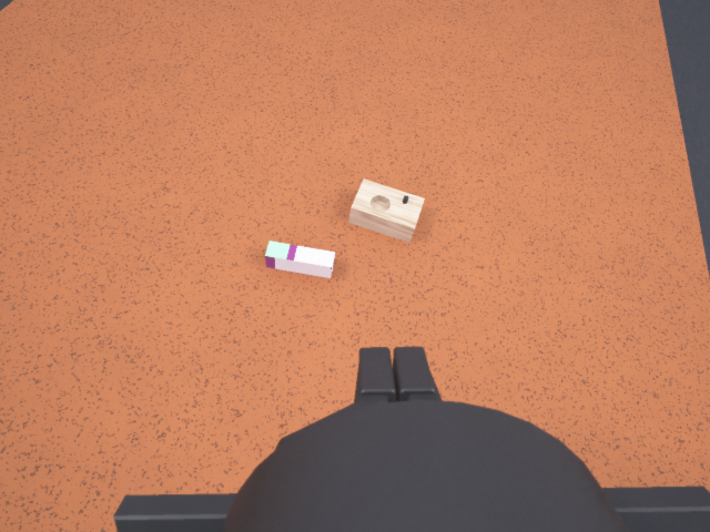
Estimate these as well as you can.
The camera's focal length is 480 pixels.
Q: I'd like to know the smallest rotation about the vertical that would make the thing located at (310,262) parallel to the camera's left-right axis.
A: approximately 8 deg
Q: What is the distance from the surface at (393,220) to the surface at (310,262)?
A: approximately 9.3 cm
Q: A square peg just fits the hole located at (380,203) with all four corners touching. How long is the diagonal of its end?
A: approximately 2.0 cm
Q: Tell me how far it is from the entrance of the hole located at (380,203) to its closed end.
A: approximately 0.9 cm
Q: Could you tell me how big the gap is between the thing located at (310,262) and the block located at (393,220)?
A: approximately 5.2 cm
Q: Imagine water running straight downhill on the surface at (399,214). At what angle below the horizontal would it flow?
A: approximately 0 deg
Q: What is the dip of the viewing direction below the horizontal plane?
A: approximately 58 deg
